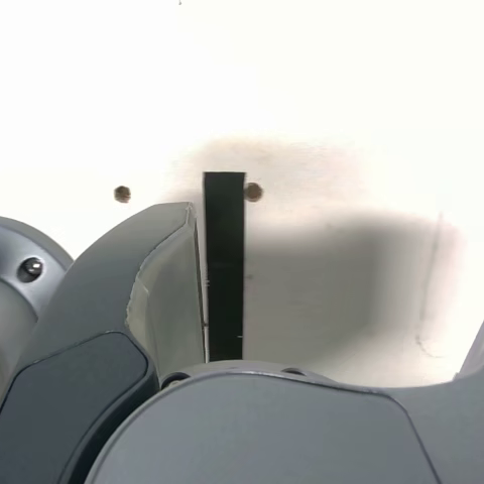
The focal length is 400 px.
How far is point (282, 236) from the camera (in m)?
0.20
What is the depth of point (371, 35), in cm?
15.9
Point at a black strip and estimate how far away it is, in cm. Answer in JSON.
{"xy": [224, 187], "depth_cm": 19.0}
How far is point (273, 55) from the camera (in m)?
0.17
